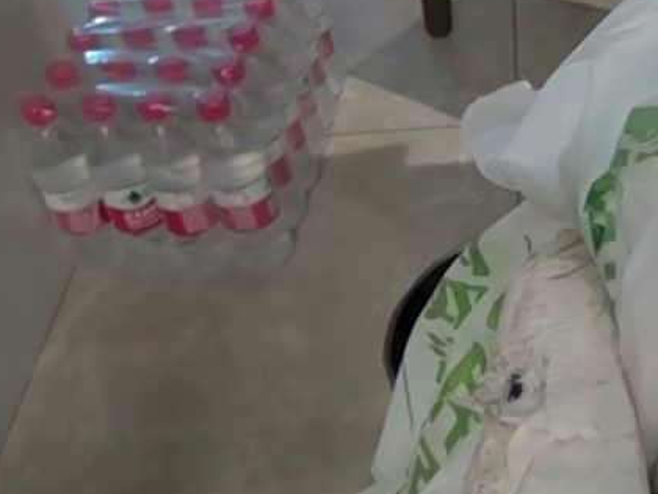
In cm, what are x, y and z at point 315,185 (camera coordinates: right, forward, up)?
(-1.0, 126.1, 7.1)

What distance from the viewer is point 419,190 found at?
1.211 m

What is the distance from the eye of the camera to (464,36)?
1.446 meters

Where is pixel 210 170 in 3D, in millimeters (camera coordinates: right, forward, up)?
(-113, 1086, 76)

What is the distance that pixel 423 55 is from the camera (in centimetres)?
142.4

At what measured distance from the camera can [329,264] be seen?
45.26 inches

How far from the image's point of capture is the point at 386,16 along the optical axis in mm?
1523

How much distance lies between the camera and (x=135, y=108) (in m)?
1.082

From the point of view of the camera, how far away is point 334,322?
3.547 ft

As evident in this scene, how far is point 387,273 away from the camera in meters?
1.122

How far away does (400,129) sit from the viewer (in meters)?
1.309

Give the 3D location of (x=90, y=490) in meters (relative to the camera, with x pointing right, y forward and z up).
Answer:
(-0.215, 0.989, -0.228)
